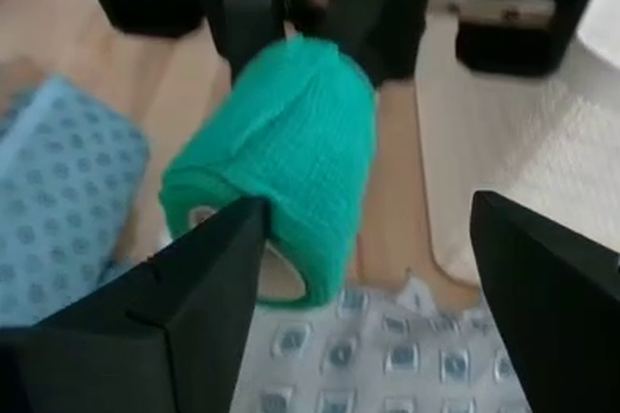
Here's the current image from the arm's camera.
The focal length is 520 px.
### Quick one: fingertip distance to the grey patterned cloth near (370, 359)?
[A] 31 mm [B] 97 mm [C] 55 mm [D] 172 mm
D

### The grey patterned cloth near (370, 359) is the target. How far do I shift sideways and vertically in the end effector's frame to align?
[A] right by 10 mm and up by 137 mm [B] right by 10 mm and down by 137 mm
B

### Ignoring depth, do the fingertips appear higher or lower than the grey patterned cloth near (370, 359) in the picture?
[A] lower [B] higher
B

